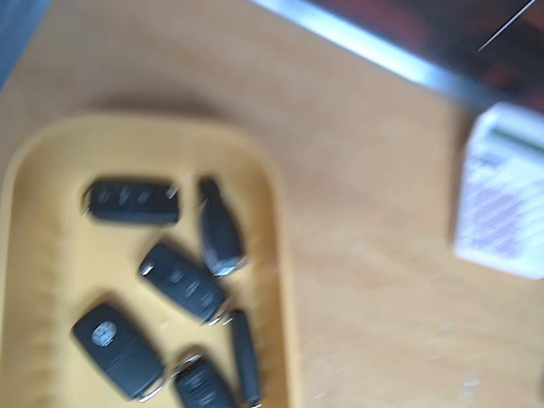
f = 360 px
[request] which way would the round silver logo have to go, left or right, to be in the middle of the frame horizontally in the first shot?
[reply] Right.
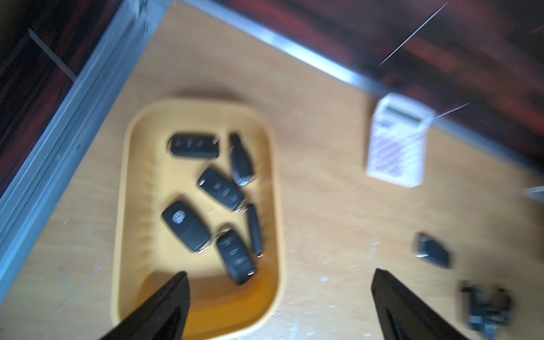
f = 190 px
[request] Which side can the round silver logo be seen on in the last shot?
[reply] Left.
